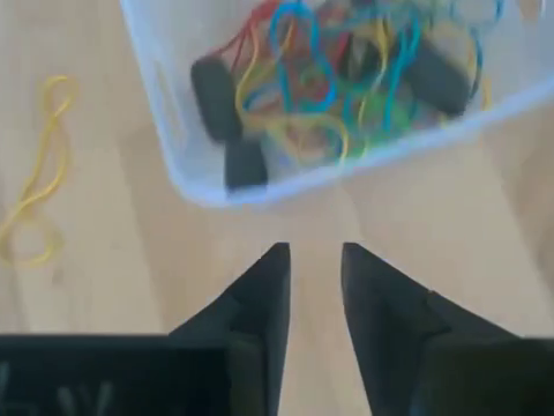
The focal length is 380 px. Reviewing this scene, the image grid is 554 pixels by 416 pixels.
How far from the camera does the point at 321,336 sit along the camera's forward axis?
231 millimetres

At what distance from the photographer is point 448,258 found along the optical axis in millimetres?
230

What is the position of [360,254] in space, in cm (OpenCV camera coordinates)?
(2.2, 1.2, 9.7)

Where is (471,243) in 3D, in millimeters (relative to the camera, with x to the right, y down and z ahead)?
(120, 22, 230)

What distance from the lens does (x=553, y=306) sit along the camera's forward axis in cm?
22.0

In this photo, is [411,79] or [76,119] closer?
[411,79]

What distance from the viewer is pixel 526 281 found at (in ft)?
0.733

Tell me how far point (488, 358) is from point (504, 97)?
24.6 centimetres

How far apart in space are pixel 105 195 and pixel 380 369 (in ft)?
0.763

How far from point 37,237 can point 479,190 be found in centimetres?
29.7

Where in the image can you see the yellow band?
(36,176)

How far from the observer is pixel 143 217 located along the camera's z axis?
254 millimetres

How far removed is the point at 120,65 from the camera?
10.72 inches

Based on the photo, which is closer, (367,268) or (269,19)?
(367,268)

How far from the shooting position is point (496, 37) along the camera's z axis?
0.806ft

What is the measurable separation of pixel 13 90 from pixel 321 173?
0.781 feet

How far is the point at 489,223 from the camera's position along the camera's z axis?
230 millimetres

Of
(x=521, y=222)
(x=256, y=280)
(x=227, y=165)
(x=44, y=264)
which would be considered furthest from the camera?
(x=44, y=264)
